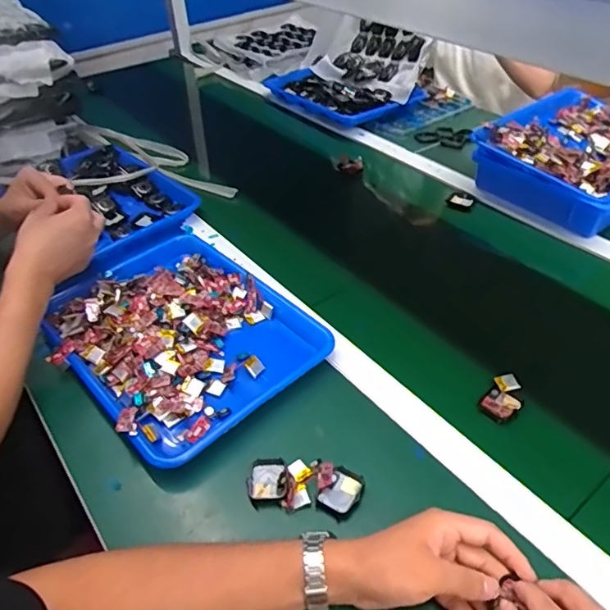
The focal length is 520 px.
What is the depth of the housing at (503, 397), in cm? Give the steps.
Edges: (514, 375), (487, 416)
Real size ≈ 5.4 cm
Size in pixels = sqrt((514 - 487)^2 + (416 - 375)^2) = 49 px
Distance = focal length * real size / size in pixels = 520 * 5.4 / 49 = 57.3 cm
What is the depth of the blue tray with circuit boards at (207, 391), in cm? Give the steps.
Edges: (116, 430), (288, 300)
Real size ≈ 27.2 cm
Size in pixels = sqrt((288 - 116)^2 + (430 - 300)^2) = 216 px
Distance = focal length * real size / size in pixels = 520 * 27.2 / 216 = 65.5 cm
